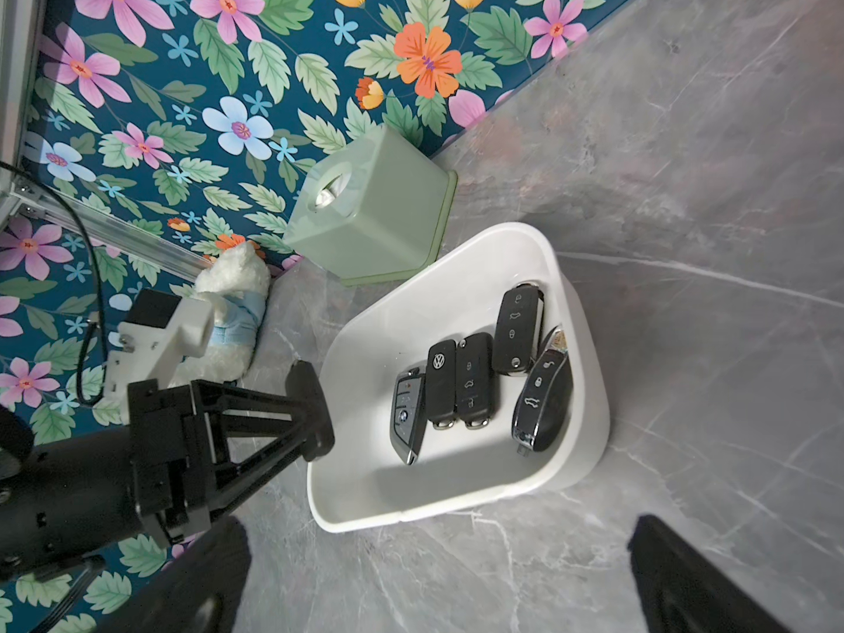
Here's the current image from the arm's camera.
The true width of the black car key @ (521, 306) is 3.2 centimetres.
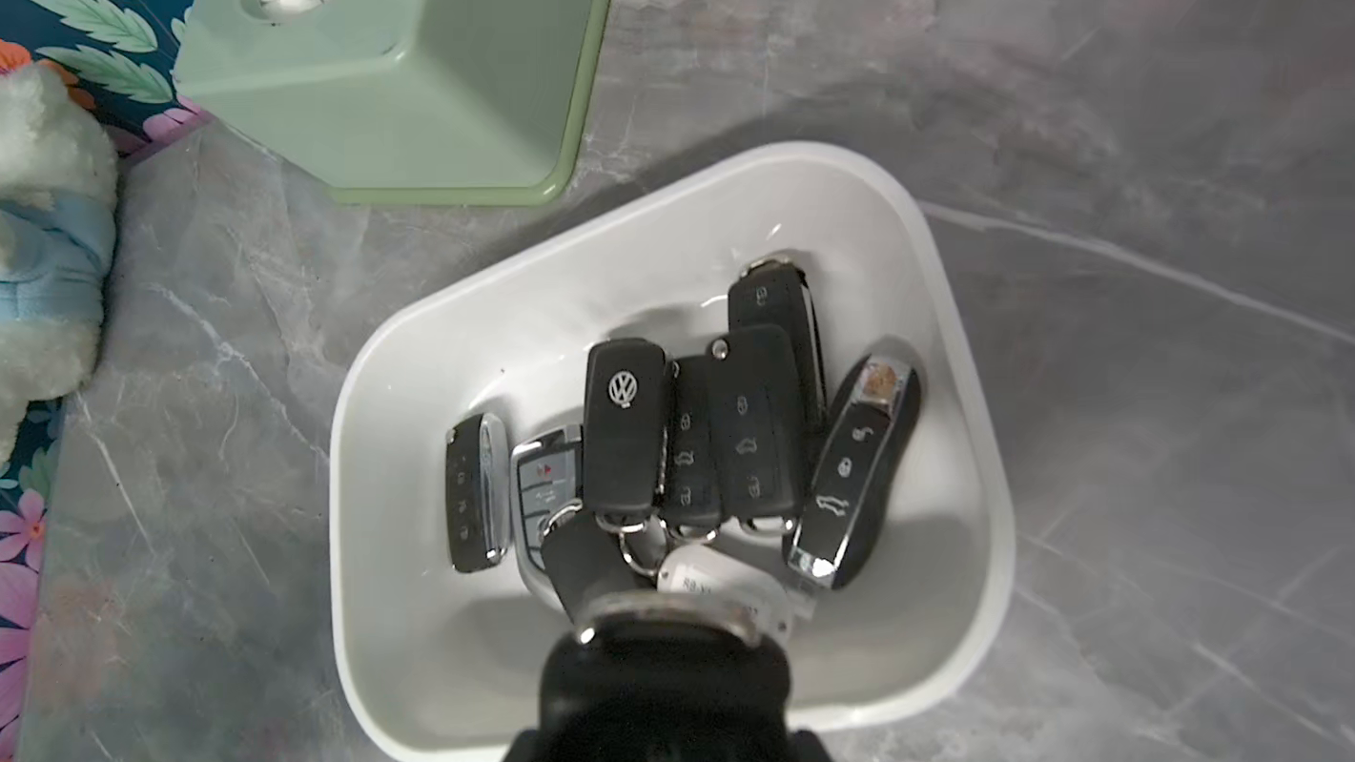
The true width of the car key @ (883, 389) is 2.5 centimetres.
